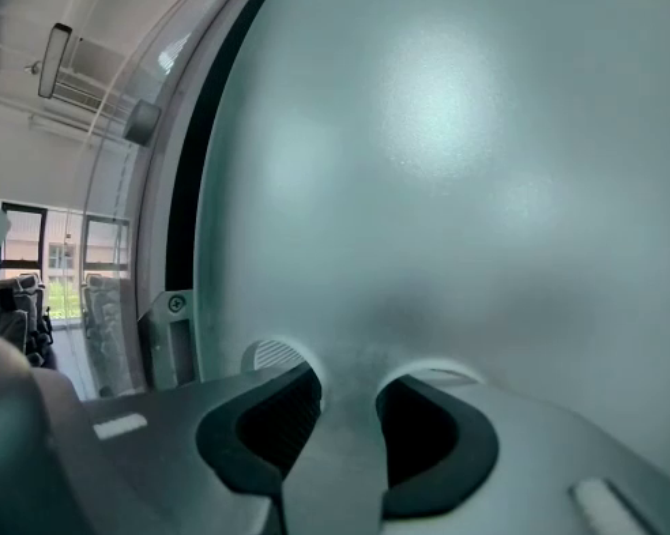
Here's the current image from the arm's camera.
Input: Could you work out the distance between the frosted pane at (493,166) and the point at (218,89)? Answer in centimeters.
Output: about 18.5 cm
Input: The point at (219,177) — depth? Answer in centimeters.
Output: about 11.4 cm
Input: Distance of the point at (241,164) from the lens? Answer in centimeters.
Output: about 11.1 cm
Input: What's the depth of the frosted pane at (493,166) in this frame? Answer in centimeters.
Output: about 8.1 cm
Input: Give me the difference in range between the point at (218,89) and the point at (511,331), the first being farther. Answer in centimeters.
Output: about 2.8 cm
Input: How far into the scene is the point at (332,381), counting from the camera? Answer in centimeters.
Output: about 10.3 cm
